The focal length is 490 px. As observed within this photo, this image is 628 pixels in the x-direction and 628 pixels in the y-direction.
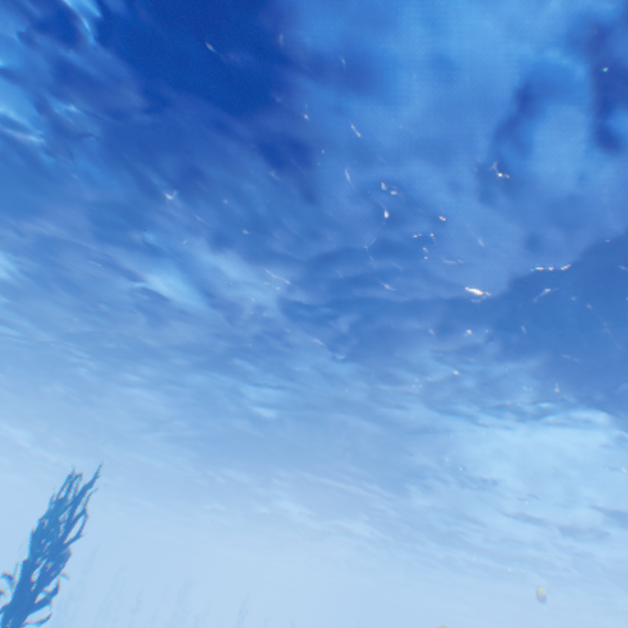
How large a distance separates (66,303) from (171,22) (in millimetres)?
11645

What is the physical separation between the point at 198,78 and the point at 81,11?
6.36 ft

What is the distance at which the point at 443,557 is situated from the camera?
121 feet

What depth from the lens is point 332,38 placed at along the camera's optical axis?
6571mm

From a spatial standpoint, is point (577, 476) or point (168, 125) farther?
point (577, 476)

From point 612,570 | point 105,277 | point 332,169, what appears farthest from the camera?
point 612,570

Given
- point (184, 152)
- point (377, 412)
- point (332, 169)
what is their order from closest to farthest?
point (332, 169), point (184, 152), point (377, 412)

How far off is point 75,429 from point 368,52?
98.3ft

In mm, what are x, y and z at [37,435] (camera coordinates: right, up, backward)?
(-18037, -7669, -34571)

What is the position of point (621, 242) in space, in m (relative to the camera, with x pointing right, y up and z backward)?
(5.59, 1.31, -8.39)

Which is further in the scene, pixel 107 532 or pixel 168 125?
pixel 107 532

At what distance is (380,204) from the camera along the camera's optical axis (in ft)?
29.9

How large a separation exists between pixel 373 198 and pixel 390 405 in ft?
31.3

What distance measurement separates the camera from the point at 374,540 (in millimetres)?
37626

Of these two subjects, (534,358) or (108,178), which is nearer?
(108,178)

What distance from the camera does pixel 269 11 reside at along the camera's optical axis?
6.47 metres

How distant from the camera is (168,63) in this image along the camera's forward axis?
301 inches

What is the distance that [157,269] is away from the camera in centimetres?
1318

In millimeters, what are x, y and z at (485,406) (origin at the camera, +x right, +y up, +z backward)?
(5367, -2786, -15253)

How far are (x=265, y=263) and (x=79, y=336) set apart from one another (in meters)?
10.1

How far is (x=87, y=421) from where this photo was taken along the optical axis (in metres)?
28.5

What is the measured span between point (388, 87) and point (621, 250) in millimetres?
5308

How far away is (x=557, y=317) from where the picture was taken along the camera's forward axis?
10.7m
